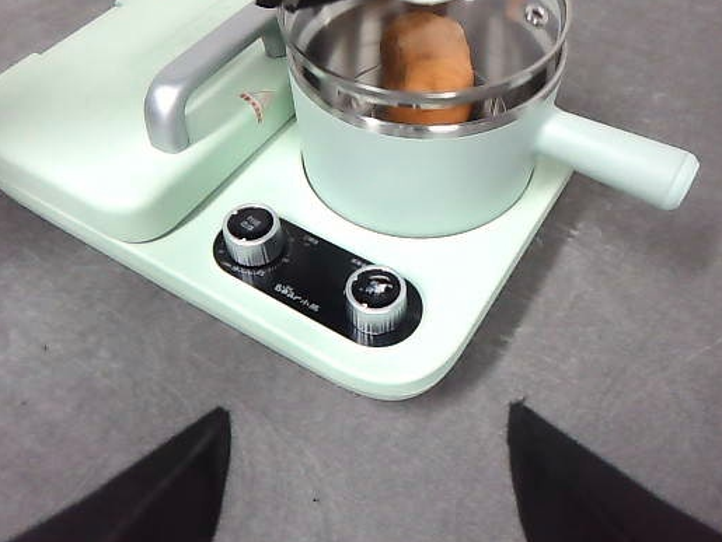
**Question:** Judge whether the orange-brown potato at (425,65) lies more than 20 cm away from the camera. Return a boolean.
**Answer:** True

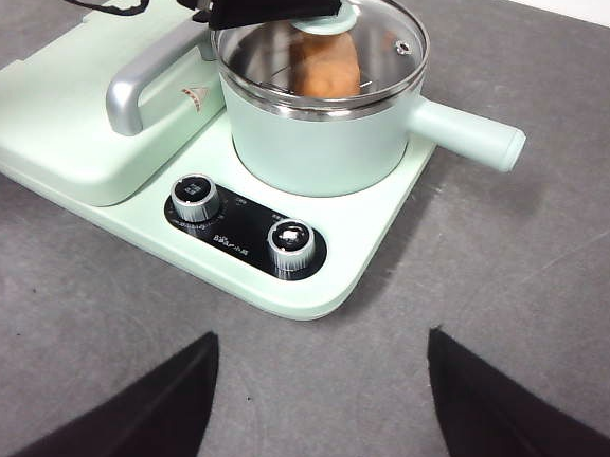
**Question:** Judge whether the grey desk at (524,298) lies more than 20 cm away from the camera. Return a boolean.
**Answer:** True

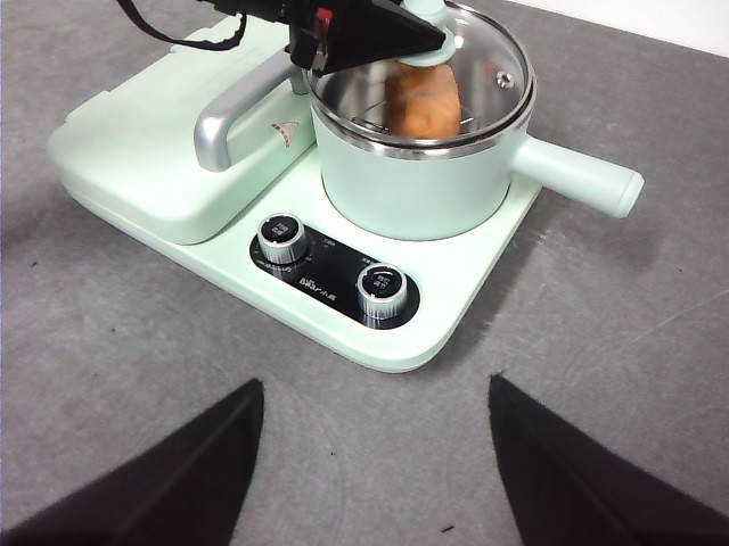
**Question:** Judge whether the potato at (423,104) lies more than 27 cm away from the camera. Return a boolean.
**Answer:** True

